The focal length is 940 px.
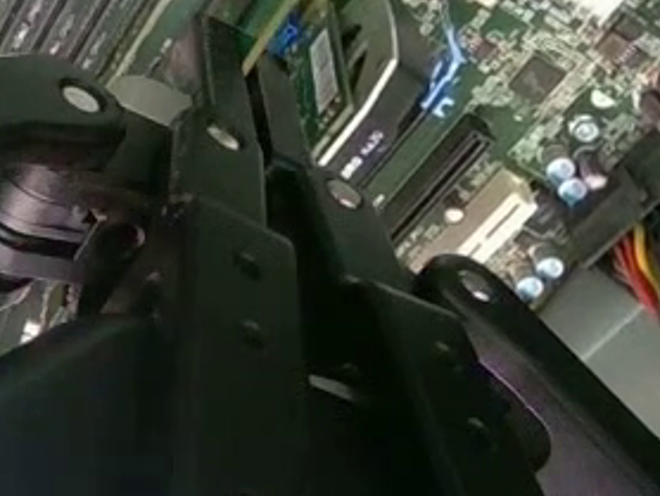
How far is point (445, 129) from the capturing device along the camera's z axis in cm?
28.2

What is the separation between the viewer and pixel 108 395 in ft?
0.267

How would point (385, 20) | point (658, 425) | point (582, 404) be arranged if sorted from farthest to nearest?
point (658, 425), point (385, 20), point (582, 404)

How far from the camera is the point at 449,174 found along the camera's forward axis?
28.1 cm

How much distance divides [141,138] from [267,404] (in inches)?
2.37

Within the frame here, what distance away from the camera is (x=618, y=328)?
29.3cm

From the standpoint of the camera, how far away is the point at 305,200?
13.1 cm

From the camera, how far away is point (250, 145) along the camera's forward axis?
0.447ft

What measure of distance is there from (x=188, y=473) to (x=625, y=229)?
8.97 inches

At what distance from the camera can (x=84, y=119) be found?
0.375ft

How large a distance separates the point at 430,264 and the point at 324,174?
2.1 cm

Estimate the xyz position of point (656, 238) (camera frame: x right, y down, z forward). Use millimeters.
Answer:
(87, -4, 276)

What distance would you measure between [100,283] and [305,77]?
0.123m

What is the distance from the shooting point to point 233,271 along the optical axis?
95 millimetres

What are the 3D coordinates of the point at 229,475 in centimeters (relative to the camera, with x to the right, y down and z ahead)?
(-0.8, 1.7, 7.1)

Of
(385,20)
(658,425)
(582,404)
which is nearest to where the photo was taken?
(582,404)

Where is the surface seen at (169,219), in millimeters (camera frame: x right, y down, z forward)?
(-18, -3, 106)

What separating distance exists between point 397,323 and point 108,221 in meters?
0.041

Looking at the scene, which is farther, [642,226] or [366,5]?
[642,226]

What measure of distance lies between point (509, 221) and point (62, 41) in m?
0.138

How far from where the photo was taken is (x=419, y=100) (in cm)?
20.1

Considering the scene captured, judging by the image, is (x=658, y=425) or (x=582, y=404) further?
(x=658, y=425)
